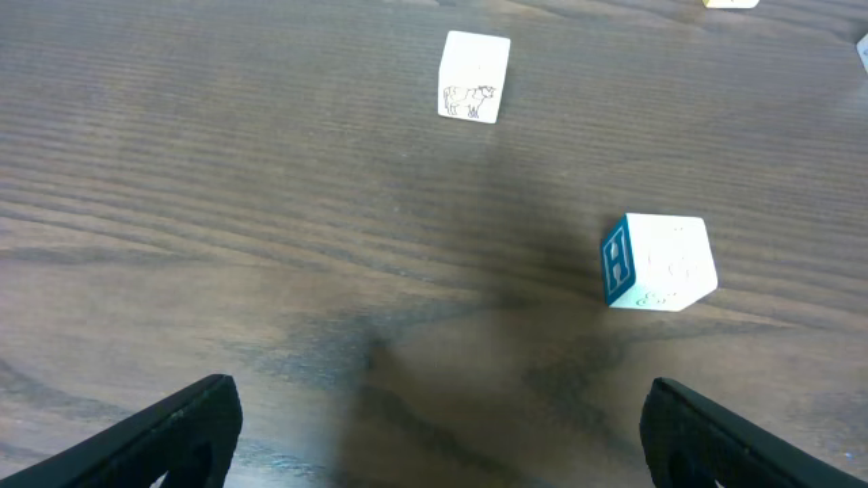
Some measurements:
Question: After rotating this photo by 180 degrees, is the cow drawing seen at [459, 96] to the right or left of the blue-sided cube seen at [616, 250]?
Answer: right

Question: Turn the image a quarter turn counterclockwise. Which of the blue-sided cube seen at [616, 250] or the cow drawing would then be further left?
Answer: the cow drawing

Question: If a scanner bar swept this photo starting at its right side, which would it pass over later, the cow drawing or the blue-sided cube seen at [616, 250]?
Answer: the cow drawing

